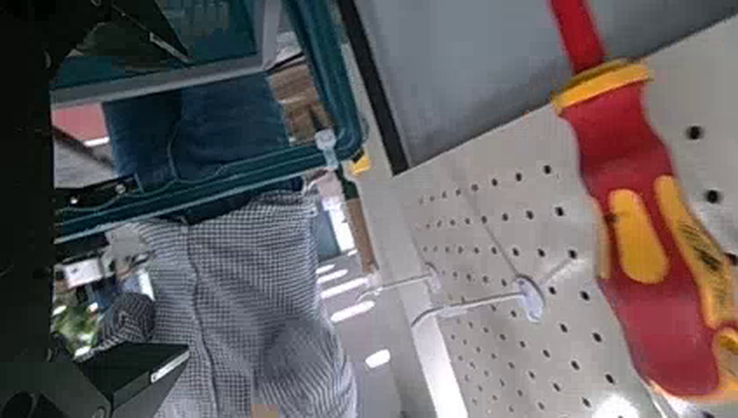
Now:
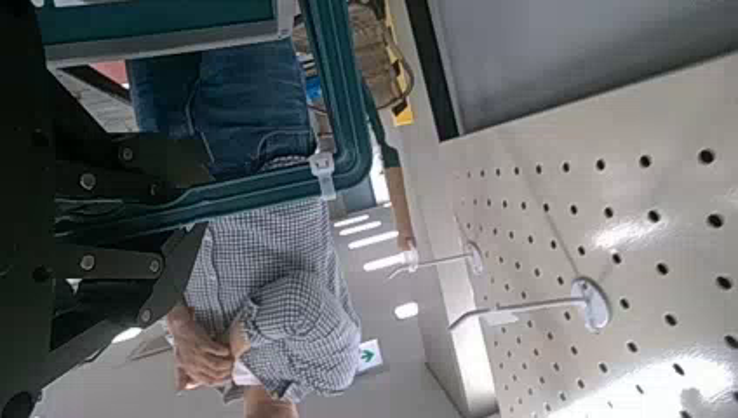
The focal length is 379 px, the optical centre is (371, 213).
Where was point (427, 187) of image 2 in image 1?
[389, 230]
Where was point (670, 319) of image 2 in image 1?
[585, 295]
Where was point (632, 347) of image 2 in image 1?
[563, 328]
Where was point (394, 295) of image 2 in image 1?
[364, 342]
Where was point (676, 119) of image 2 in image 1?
[561, 134]
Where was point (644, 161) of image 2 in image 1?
[546, 169]
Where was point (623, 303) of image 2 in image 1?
[551, 290]
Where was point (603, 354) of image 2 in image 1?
[544, 341]
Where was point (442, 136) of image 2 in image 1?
[396, 170]
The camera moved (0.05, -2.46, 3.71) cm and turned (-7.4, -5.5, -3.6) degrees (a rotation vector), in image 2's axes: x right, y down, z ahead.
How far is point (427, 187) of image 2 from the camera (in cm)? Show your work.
Match in image 1: (389, 230)
Lens distortion: small
Corrected for the turn = (389, 230) rotated by (7.4, 5.5, 3.6) degrees = (426, 183)
Disparity in y = 183 − 187 = -4 px, too small to triangulate
Depth ≈ 228.8 cm
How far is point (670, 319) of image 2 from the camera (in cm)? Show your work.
Match in image 1: (585, 295)
Lens distortion: small
Corrected for the turn = (585, 295) rotated by (7.4, 5.5, 3.6) degrees = (626, 263)
Disparity in y = 263 − 319 = -56 px
Pixels from centre = 263 − 213 = 50 px
Depth = (focal length × move down − pixels from centre × move ahead) ÷ disparity = (379 × (-2.46) − 50 × 3.71) ÷ (-56) = (-932.34 − 185.5) ÷ (-56) = -1117.84 ÷ (-56) = 20.0 cm
